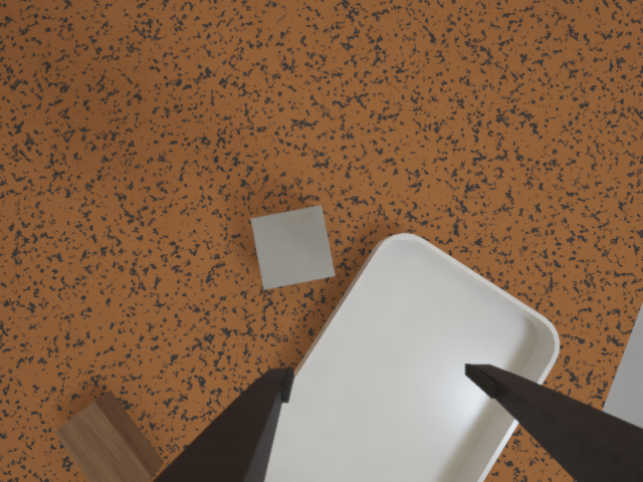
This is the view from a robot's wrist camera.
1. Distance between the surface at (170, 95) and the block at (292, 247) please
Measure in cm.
about 16.7 cm
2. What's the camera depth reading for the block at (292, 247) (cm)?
about 22.1 cm
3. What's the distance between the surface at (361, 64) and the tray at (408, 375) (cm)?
about 25.0 cm
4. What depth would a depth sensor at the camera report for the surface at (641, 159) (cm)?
about 27.4 cm
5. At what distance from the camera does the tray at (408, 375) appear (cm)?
about 26.1 cm
